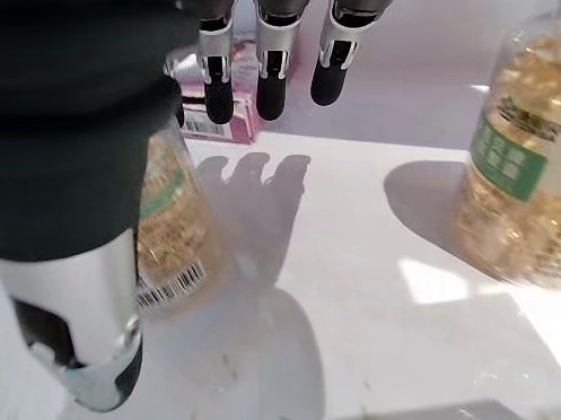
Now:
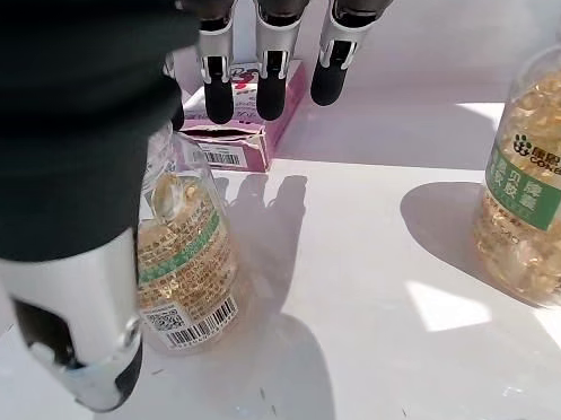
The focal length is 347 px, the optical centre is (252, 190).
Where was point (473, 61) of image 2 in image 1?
[473, 43]
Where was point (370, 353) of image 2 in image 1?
[338, 325]
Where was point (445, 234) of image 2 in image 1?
[427, 211]
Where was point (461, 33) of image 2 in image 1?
[462, 12]
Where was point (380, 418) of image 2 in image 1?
[342, 389]
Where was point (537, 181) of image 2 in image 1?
[521, 147]
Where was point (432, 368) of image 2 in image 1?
[400, 342]
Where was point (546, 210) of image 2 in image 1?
[529, 179]
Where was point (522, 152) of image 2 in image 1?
[507, 117]
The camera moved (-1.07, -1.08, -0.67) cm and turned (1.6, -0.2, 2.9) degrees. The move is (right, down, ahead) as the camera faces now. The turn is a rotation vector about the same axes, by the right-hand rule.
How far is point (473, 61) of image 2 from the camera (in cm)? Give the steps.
Match in image 1: (473, 43)
Lens distortion: small
With the camera's turn undone = (473, 43) rotated by (-1.6, 0.2, -2.9) degrees = (465, 43)
Parallax in y = 43 - 61 = -18 px
Pixels from centre = 43 - 190 = -147 px
Depth = (focal length * move down - pixels from centre * move ahead) / parallax = (347 * (-1.08) - (-147) * (-0.67)) / (-18) = (-374.76 - 98.49) / (-18) = -473.25 / (-18) = 26.3 cm
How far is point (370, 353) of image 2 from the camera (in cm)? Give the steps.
Match in image 1: (338, 325)
Lens distortion: small
With the camera's turn undone = (338, 325) rotated by (-1.6, 0.2, -2.9) degrees = (347, 332)
Parallax in x = 347 - 370 = -23 px
Pixels from centre = 347 - 252 = 95 px
Depth = (focal length * move right - pixels from centre * move ahead) / parallax = (347 * (-1.07) - 95 * (-0.67)) / (-23) = (-371.29 - (-63.65)) / (-23) = -307.64 / (-23) = 13.4 cm
